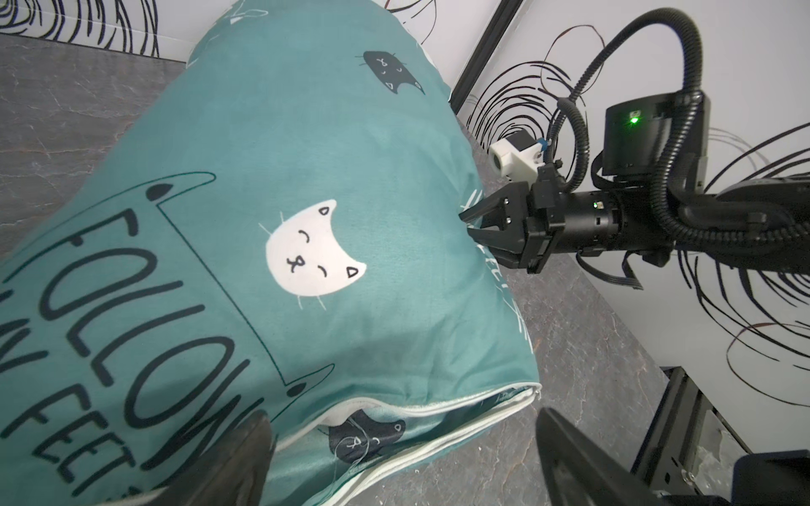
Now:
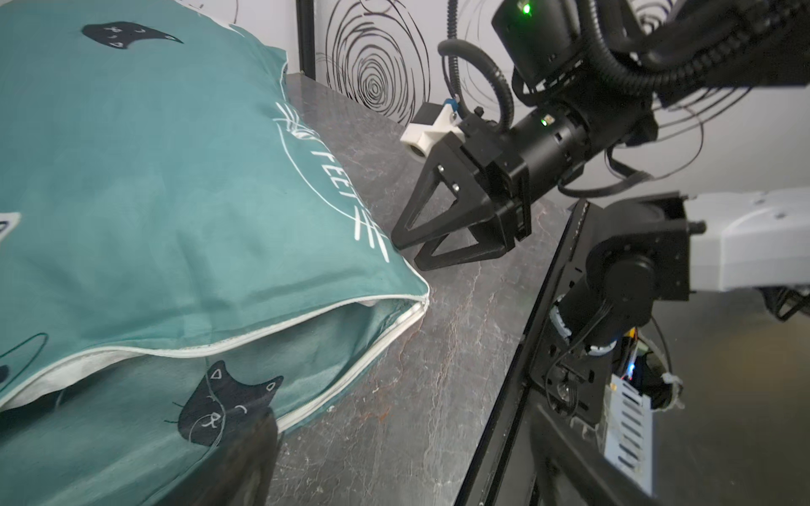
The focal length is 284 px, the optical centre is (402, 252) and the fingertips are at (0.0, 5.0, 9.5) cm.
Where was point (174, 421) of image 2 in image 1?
[327, 434]
